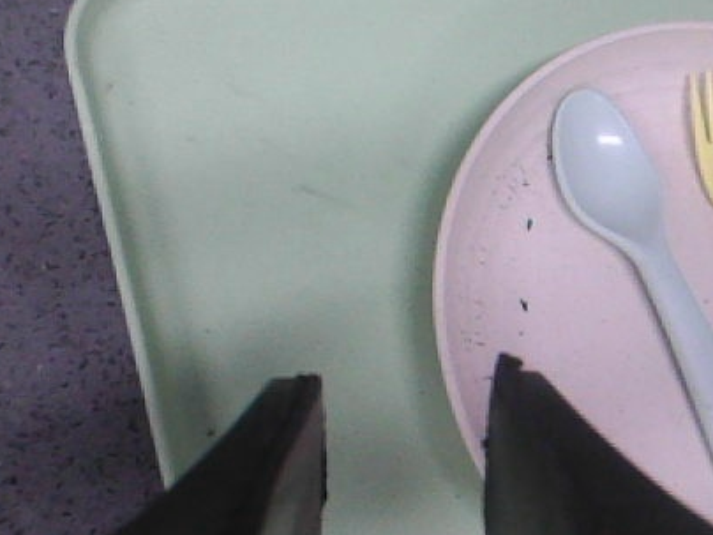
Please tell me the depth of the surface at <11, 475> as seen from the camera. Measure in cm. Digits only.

24

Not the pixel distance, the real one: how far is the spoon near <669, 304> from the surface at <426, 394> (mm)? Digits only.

82

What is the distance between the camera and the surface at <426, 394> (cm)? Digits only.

26

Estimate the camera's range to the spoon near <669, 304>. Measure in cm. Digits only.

27

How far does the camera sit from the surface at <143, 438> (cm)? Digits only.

24

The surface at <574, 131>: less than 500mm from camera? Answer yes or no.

Yes

